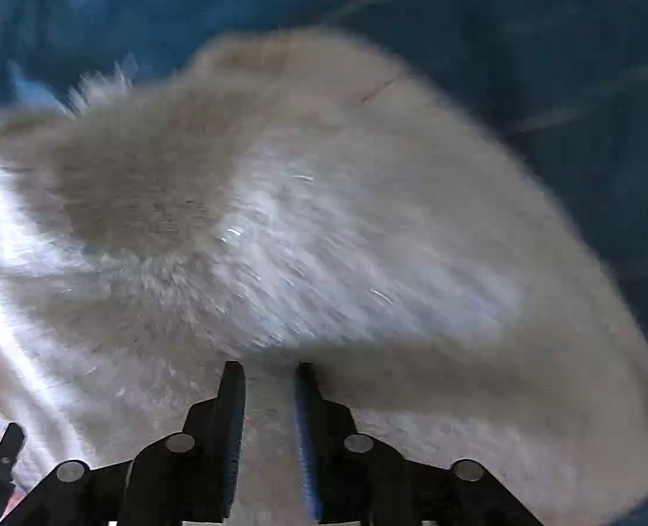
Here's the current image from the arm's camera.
Find the distance between the spot at pixel (154, 405) and the camera. A rough figure will do. -> About 12cm from the camera.
What's the range from the camera to the spot at pixel (546, 261)? A rough figure will do. -> 10cm.
What depth would a depth sensor at the camera report for the spot at pixel (563, 321)? A rough figure will do. -> I'd estimate 10cm.
